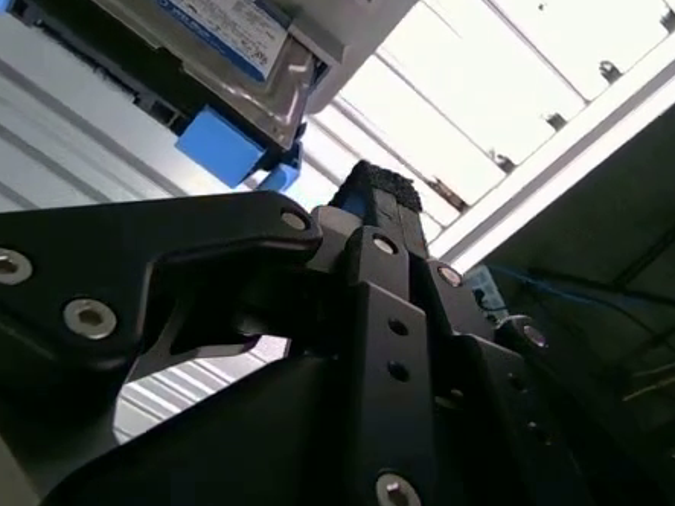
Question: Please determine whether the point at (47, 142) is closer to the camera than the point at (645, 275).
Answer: Yep

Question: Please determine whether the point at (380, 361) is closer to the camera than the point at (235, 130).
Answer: Yep

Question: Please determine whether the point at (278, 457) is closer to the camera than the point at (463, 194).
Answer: Yep

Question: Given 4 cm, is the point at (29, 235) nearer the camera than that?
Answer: Nope

